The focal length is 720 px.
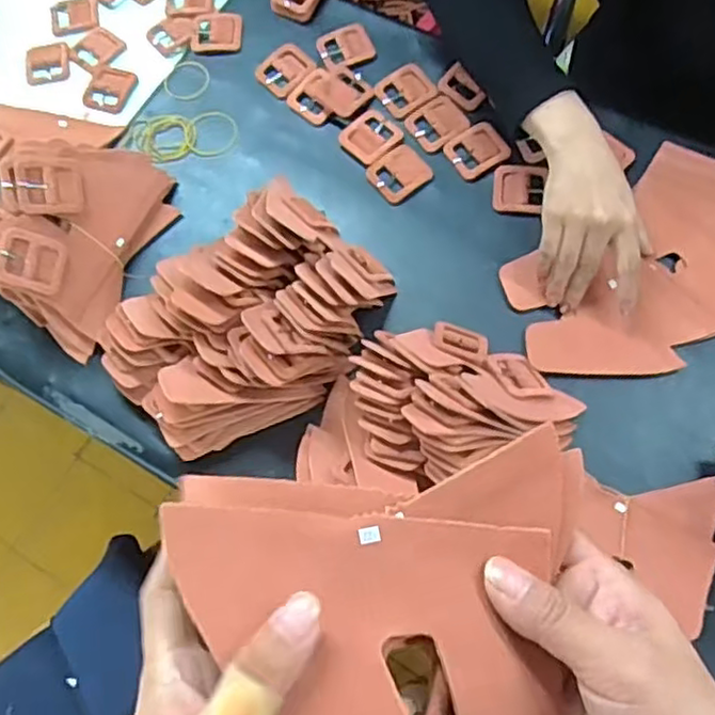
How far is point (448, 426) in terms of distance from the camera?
507 mm

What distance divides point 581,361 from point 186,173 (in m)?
0.40

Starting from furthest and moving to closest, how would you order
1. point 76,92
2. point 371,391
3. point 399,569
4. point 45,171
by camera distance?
point 76,92, point 45,171, point 371,391, point 399,569

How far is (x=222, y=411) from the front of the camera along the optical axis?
0.57 m

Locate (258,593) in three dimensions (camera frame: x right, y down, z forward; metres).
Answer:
(-0.036, 0.086, 0.261)

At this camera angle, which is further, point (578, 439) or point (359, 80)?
point (359, 80)

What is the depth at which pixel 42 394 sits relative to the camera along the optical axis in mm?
623

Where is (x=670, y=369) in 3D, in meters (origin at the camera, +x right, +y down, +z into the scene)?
(0.257, 0.010, 0.587)

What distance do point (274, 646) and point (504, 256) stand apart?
0.47 metres

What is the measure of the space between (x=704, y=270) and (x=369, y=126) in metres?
0.33

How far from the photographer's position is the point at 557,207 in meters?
0.57

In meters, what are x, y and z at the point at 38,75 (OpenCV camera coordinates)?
(-0.332, -0.294, 0.746)

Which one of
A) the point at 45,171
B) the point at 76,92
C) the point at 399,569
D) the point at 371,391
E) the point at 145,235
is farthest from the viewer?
the point at 76,92

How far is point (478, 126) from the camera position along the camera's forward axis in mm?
677

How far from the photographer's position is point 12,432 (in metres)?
1.41

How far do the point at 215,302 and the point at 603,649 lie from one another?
40.3 cm

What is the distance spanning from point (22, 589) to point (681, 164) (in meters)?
1.25

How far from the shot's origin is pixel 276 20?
2.388 ft

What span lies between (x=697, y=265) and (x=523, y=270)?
5.79 inches

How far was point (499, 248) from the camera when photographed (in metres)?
0.64

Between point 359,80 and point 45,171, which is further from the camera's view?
point 359,80

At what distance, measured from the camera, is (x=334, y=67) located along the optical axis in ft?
2.31
